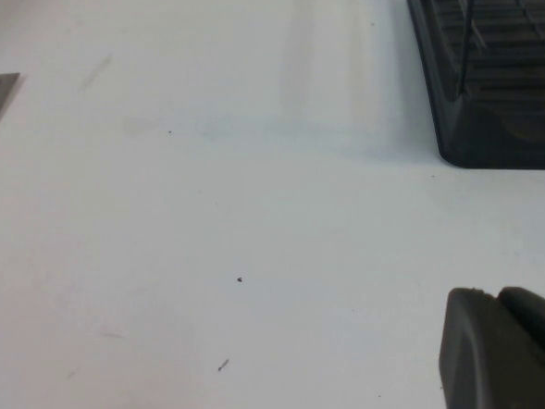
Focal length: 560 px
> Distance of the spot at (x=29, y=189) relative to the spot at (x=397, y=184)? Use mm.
247
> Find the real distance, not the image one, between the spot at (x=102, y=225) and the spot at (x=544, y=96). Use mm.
292
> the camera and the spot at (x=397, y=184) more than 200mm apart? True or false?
true
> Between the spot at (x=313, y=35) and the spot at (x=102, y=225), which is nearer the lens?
spot at (x=102, y=225)
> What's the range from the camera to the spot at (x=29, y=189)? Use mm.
389
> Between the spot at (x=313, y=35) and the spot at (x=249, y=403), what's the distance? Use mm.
351
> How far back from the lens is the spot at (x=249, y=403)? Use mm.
260
